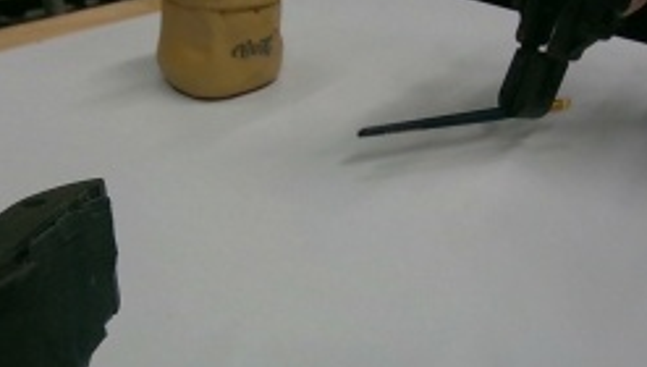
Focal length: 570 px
**Is the spot at (37, 363) more in the foreground than the pencil @ (433, 124)? Return a boolean.**
True

